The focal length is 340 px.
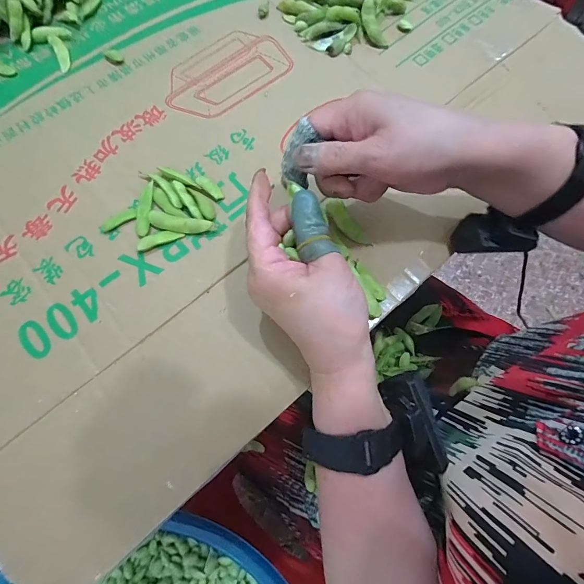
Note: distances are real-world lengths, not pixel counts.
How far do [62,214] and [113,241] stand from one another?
57 millimetres

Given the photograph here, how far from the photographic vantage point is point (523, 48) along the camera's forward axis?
0.372m

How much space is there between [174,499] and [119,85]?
395mm

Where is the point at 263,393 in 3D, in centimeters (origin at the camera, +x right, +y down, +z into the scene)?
(-2.2, 8.0, 26.9)

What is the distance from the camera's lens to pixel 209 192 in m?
0.315

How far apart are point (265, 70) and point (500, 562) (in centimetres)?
44.4

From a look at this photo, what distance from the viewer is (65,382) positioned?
0.265 m

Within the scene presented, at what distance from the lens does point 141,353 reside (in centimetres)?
27.4

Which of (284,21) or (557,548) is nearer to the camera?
(557,548)

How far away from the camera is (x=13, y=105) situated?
1.128 feet

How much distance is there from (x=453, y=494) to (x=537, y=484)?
5.4 centimetres

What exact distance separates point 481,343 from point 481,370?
0.312 ft

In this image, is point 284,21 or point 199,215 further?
point 284,21

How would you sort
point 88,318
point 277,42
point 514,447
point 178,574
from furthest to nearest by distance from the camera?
point 277,42 → point 178,574 → point 88,318 → point 514,447

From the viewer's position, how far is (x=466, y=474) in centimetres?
23.7

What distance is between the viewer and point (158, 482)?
246 millimetres

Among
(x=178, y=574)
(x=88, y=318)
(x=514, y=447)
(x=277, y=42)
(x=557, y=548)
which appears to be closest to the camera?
(x=557, y=548)

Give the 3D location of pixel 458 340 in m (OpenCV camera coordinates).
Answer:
(0.225, 0.066, 0.463)

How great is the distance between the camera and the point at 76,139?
1.100ft

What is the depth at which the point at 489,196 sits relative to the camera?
256 millimetres

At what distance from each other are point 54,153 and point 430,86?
1.280 feet

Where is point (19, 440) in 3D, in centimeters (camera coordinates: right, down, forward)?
(-19.8, 10.8, 24.8)

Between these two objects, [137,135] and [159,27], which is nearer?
[137,135]
